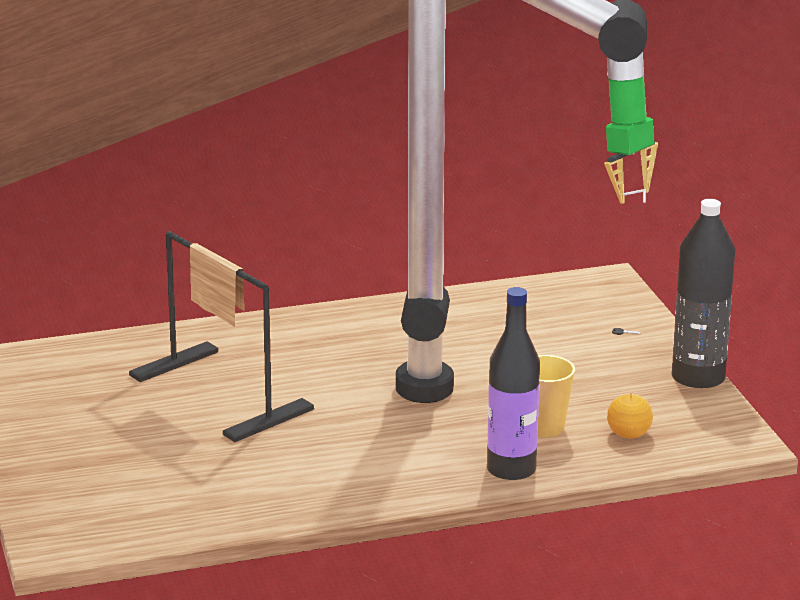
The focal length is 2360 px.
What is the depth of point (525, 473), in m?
3.574
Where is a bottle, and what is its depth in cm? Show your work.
Pixel: (703, 301)
Edge pixels: (698, 387), (711, 199)
Size in the image = √((711 − 698)² + (387 − 199)²) = 188 px
True size ≈ 31.9 cm
Depth = focal length × true size ÷ size in the image = 2360 × 31.9 ÷ 188 = 400.4 cm
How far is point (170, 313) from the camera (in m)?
3.843
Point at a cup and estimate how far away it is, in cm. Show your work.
Pixel: (554, 394)
Edge pixels: (555, 435), (557, 356)
Size in the image = √((557 − 555)² + (435 − 356)²) = 79 px
True size ≈ 12.4 cm
Depth = focal length × true size ÷ size in the image = 2360 × 12.4 ÷ 79 = 370.4 cm
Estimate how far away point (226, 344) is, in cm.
395.5
